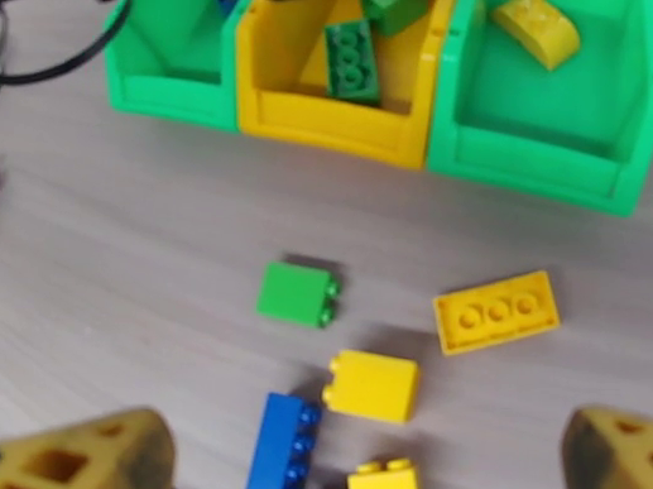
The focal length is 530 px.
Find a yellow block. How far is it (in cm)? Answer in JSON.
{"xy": [375, 384], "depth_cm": 24.8}
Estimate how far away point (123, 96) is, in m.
0.35
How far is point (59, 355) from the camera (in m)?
0.31
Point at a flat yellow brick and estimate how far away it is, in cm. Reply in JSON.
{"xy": [497, 312], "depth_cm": 27.5}
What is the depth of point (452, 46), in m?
0.27
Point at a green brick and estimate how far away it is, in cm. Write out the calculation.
Location: (298, 295)
Endpoints: (262, 285), (333, 302)
Apparent span = sqrt((333 - 262)^2 + (302 - 285)^2) = 73 px
Real span: about 4.2 cm
Depth = focal length * real span / apparent span = 530 * 4.2 / 73 = 30.5 cm
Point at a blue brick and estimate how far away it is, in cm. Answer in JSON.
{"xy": [283, 450], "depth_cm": 23.8}
